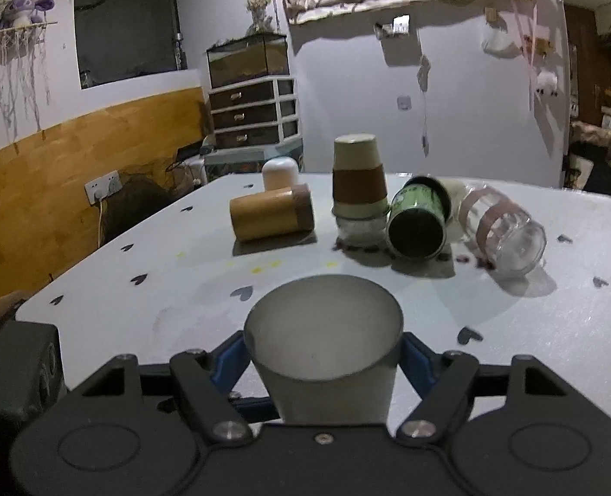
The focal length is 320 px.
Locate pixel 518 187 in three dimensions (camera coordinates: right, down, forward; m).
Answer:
(0.445, -0.133, 0.565)

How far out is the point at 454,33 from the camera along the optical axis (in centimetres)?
92.4

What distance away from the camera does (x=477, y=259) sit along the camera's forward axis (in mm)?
371

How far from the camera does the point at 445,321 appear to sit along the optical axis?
0.288 m

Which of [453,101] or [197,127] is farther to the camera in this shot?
[197,127]

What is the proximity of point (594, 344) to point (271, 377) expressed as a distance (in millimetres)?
306

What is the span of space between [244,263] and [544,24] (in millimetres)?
1305

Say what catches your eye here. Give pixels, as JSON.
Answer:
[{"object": "glass", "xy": [362, 230]}, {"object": "plain grey cup", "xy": [324, 346]}]

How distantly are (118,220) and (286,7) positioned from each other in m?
1.105

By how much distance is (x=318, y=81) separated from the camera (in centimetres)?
127.0

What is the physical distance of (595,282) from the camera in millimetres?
277

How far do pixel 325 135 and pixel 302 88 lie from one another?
0.796ft

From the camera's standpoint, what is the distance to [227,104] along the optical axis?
4.118 feet

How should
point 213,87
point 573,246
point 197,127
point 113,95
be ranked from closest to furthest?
point 573,246, point 113,95, point 213,87, point 197,127

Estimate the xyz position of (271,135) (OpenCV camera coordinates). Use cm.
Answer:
(-14.3, -45.9, 125.4)

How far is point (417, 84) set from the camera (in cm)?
110.2

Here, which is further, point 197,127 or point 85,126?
point 197,127

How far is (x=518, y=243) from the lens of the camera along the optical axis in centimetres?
30.4
